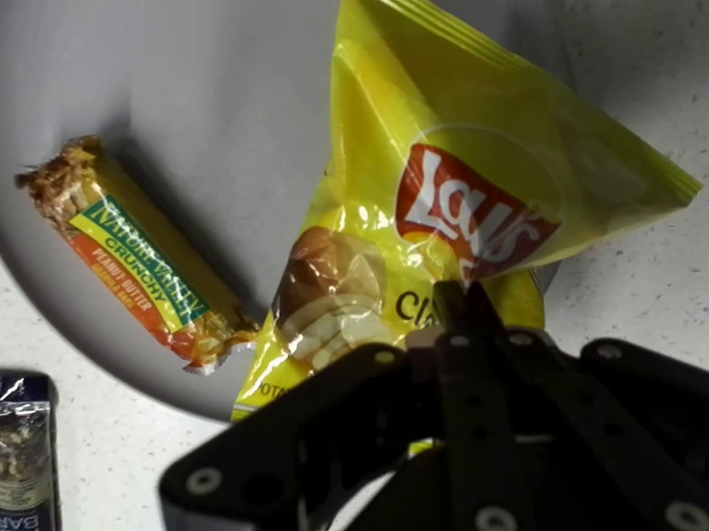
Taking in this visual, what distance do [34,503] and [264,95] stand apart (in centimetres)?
28.6

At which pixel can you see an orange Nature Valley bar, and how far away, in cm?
(134, 257), 23.7 cm

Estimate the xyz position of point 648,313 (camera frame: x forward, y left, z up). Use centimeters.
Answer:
(26.8, -14.7, -2.4)

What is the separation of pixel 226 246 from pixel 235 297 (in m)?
0.026

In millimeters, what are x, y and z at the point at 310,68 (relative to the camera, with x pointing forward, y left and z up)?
(223, 18, 82)

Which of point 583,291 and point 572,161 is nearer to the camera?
point 572,161

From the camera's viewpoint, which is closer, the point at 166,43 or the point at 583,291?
the point at 166,43

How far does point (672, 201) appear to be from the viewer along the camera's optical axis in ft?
0.475

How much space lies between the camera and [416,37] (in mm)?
149

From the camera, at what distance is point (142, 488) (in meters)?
0.343

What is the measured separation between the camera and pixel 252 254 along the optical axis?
26.2cm

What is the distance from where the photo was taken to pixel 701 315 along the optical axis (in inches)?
10.50

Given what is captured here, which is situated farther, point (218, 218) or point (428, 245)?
point (218, 218)

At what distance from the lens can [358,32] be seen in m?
0.150

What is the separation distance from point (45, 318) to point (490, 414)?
9.77 inches

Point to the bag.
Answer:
[364, 169]

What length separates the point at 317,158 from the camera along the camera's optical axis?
0.239m

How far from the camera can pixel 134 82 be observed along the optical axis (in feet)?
0.751

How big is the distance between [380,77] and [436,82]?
0.015 meters
